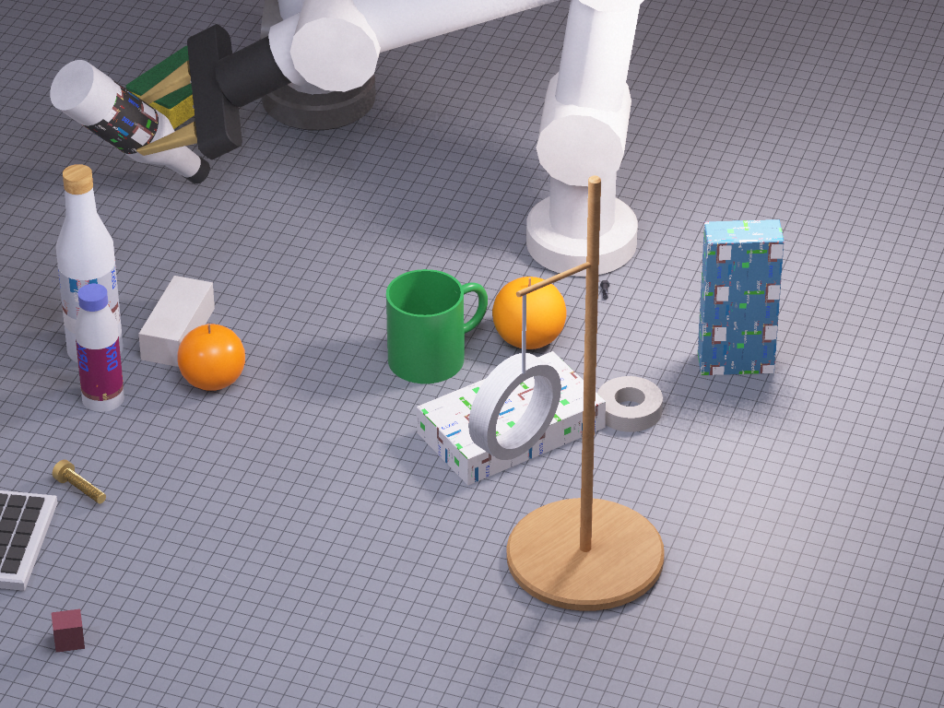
What's the z-distance of the bottle at (84, 252) from the camera?
(A) 10.6 ft
(B) 6.2 ft
Answer:
A
The point at (410, 213) further away than the point at (705, 643)?
(A) No
(B) Yes
Answer:
B
How far apart are the bottle at (84, 252) and the box at (739, 297) in real space, point to point?
(A) 14.2 ft
(B) 7.7 ft
(C) 4.1 ft
(D) 2.2 ft
Answer:
D
How far away does the box at (739, 297) sit from the point where this was shot?
(A) 10.6 ft
(B) 17.1 ft
Answer:
A
Give me the depth of the point at (186, 111).
(A) 18.4 ft
(B) 7.9 ft
(C) 12.1 ft
Answer:
C
depth of the point at (186, 167)
(A) 2.3 ft
(B) 3.9 ft
(C) 6.7 ft
(D) 11.5 ft
Answer:
D
What's the distance from my viewpoint to the point at (139, 405)?
(A) 10.7 ft
(B) 6.5 ft
Answer:
A
Is the point at (573, 418) less than 7 ft from the camera?
(A) Yes
(B) No
Answer:
B
